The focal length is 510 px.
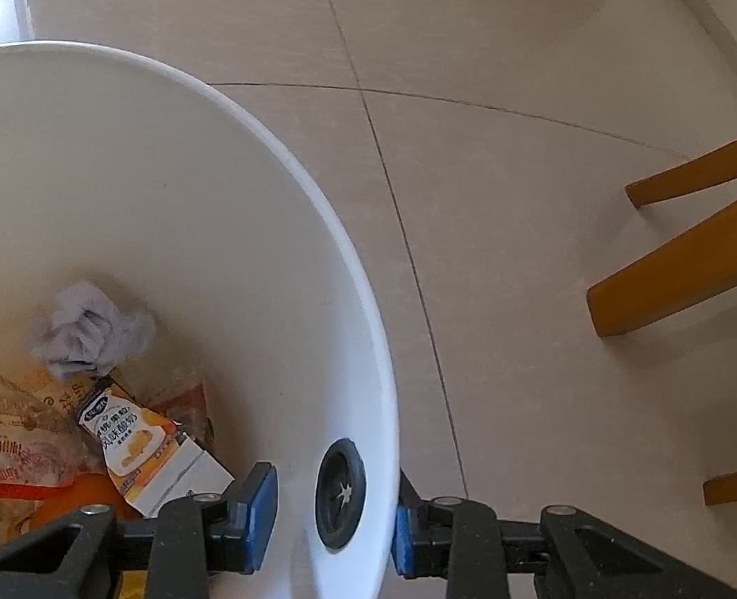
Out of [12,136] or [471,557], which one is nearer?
[471,557]

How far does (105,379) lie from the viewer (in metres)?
0.27

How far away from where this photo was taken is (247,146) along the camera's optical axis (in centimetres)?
15.7

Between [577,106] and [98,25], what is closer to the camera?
[98,25]

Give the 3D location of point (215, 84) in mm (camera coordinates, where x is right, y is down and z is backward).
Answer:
(-157, -235, -512)

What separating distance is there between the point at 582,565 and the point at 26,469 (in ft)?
0.85

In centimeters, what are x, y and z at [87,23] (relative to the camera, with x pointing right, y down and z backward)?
(-31.9, -33.9, -49.2)

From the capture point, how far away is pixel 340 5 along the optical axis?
64.3 cm

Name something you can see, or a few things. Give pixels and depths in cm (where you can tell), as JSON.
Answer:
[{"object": "black grommet", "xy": [338, 493]}, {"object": "tissue", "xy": [92, 330], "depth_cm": 25.1}, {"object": "bin", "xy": [68, 159], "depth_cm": 16.8}]

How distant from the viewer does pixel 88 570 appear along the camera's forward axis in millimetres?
62

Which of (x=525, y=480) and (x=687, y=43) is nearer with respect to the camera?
(x=525, y=480)

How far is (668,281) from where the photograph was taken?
47.0cm

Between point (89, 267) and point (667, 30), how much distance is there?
1548 millimetres

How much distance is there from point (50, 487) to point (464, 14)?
821mm

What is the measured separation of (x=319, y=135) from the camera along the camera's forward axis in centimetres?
53.1

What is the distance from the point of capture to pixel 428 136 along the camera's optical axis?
1.932ft

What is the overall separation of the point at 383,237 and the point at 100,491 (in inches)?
13.73

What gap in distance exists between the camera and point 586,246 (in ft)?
2.04
